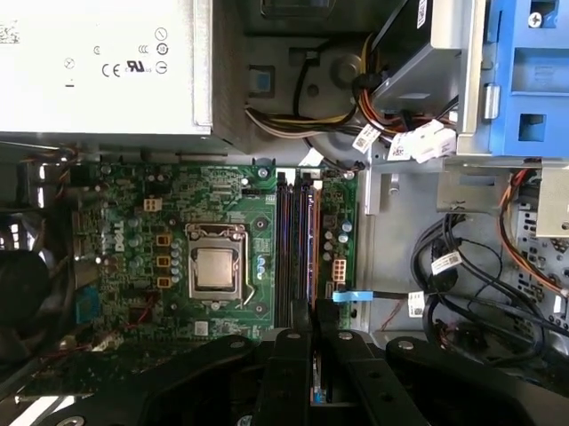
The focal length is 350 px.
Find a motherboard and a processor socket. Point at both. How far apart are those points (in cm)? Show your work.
Motherboard: at (202, 252), depth ≈ 29.7 cm
Processor socket: at (218, 261), depth ≈ 29.8 cm
Gap in the image plane ≈ 1.5 cm
Depth gap = 29.8 − 29.7 = 0.1 cm
Distance = √(gap in the image plane² + depth gap²) = √(1.5² + 0.1²) = 1.5 cm
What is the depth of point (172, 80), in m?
0.149
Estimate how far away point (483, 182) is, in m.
0.254
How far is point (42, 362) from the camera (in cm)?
26.8
